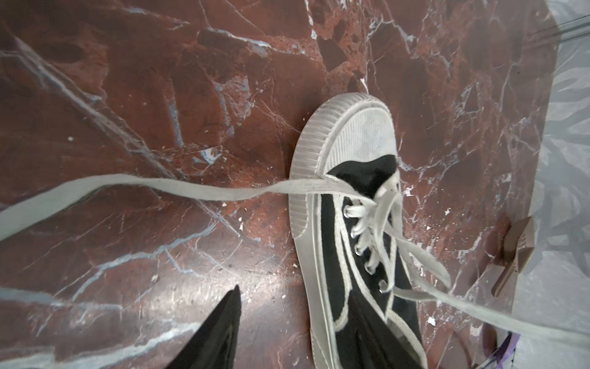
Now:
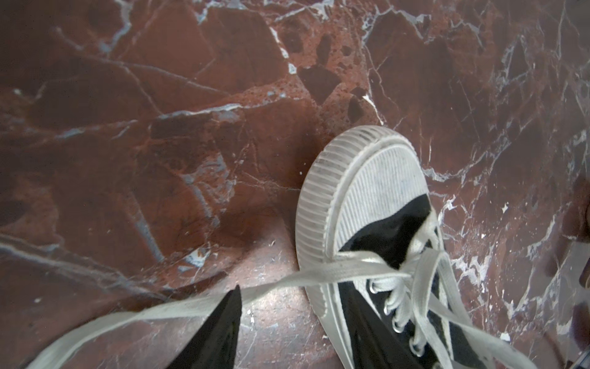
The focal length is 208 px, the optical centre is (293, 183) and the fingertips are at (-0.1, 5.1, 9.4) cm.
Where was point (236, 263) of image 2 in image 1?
[239, 173]
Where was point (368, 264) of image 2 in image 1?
[347, 188]
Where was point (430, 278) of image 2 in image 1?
[388, 206]
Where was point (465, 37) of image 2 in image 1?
[439, 66]
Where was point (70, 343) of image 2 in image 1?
[88, 184]
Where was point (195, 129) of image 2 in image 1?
[232, 50]
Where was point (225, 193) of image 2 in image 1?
[243, 110]
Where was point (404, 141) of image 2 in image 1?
[387, 110]
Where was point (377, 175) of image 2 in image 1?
[365, 125]
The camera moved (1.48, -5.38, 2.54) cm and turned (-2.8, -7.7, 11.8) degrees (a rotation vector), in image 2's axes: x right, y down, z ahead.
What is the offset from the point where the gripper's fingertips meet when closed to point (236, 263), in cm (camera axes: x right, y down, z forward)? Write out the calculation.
Same point in image 1: (239, 173)
Lens distortion: small
Corrected for the turn = (239, 173) rotated by (2.8, 7.7, -11.8) degrees = (266, 171)
Parallax in y = 171 - 263 = -92 px
Pixels from centre = 171 - 183 = -12 px
Depth = (focal length * move down - pixels from centre * move ahead) / parallax = (208 * (-5.38) - (-12) * 2.54) / (-92) = (-1119.04 - (-30.48)) / (-92) = -1088.56 / (-92) = 11.8 cm
Right of the camera ≈ -3.3 cm
Down from the camera ≈ 4.2 cm
From the fingertips = (right, down, depth) - fingertips = (-3.3, 4.2, 11.8) - (-0.1, 5.1, 9.4) = (-3.2, -0.9, 2.4) cm
Would the fingertips close on that exact spot? no
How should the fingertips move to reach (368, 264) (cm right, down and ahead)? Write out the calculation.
Same point in image 1: (347, 188)
Lens distortion: small
Corrected for the turn = (347, 188) rotated by (2.8, 7.7, -11.8) degrees = (377, 163)
Parallax in y = 163 - 264 = -101 px
Pixels from centre = 163 - 183 = -20 px
Depth = (focal length * move down - pixels from centre * move ahead) / parallax = (208 * (-5.38) - (-20) * 2.54) / (-101) = (-1119.04 - (-50.8)) / (-101) = -1068.24 / (-101) = 10.6 cm
Right of the camera ≈ 3.8 cm
Down from the camera ≈ 3.8 cm
From the fingertips = (right, down, depth) - fingertips = (3.8, 3.8, 10.6) - (-0.1, 5.1, 9.4) = (3.9, -1.3, 1.2) cm
Would the fingertips close on that exact spot? no
